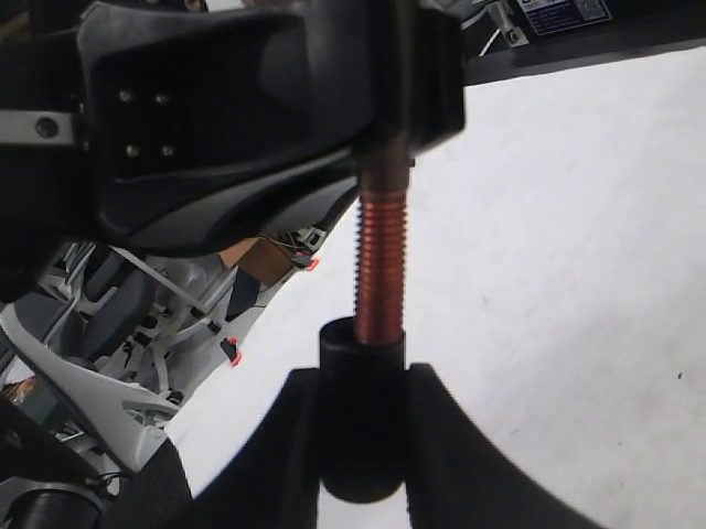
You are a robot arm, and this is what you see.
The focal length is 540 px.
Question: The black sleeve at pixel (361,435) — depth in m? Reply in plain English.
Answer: I'd estimate 0.103 m.

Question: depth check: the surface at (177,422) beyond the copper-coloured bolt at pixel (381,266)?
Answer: Yep.

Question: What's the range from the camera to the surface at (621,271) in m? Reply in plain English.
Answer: 0.370 m or so.

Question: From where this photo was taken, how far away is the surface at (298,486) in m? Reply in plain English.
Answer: It's about 0.086 m away.

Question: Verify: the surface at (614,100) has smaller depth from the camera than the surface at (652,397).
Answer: Nope.

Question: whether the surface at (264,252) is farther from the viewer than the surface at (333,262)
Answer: Yep.

